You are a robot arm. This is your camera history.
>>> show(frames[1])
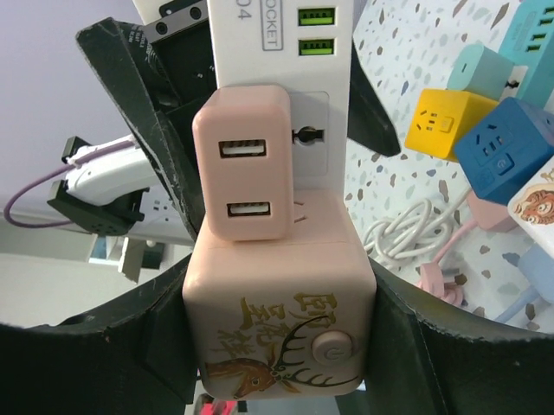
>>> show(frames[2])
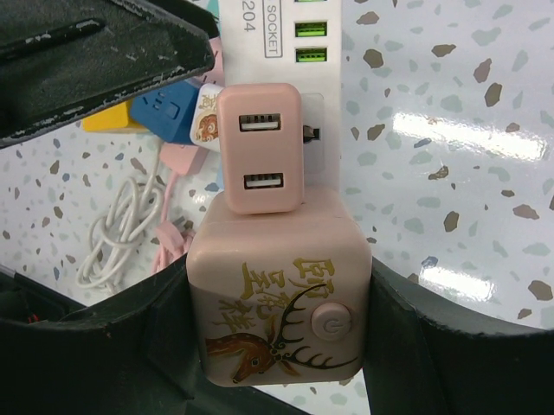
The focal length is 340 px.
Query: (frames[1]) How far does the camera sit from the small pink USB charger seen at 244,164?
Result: 9.6 centimetres
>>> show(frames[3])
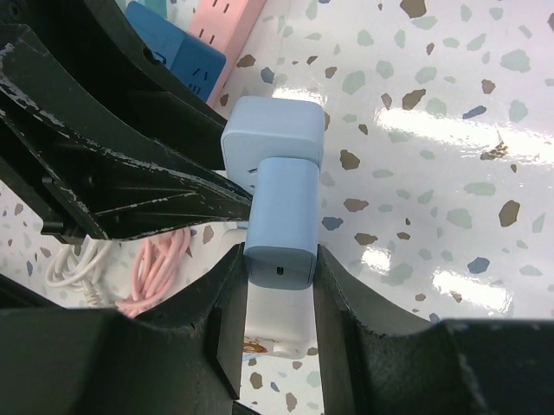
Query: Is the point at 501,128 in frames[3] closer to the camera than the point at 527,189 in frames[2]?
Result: yes
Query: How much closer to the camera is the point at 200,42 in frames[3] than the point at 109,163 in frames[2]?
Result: 20.8 centimetres
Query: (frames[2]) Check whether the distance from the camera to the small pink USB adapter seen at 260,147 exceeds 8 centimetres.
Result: yes
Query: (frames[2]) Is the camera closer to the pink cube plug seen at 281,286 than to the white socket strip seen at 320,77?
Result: yes
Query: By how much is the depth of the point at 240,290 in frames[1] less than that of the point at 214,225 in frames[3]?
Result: 25.5 centimetres
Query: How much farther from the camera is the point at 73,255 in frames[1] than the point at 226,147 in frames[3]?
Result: 267.4 centimetres
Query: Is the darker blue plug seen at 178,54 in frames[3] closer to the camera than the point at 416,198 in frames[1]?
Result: yes
